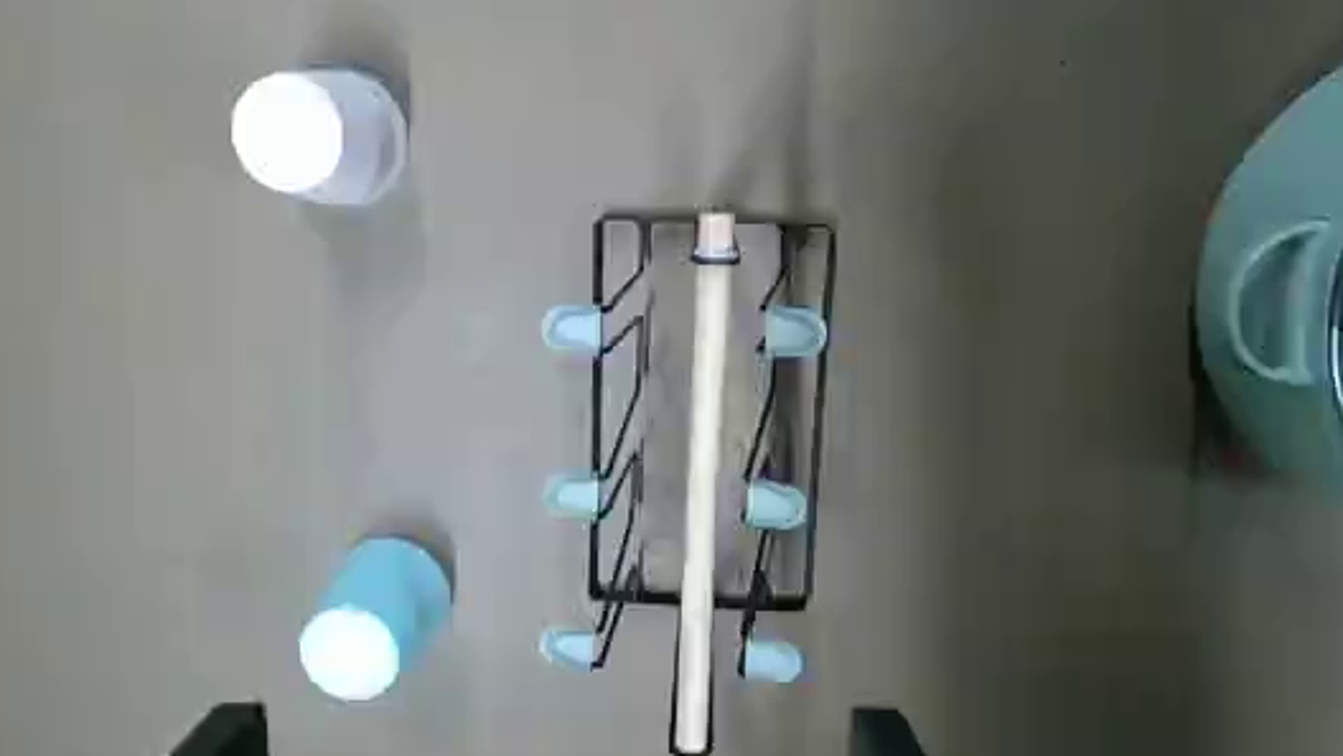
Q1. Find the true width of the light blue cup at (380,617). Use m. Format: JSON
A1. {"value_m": 0.062}

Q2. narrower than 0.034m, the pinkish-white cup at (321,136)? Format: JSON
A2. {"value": false}

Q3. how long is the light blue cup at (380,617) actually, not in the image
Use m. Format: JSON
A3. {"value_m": 0.101}

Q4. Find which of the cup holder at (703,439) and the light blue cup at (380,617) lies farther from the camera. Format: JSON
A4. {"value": "light blue cup"}

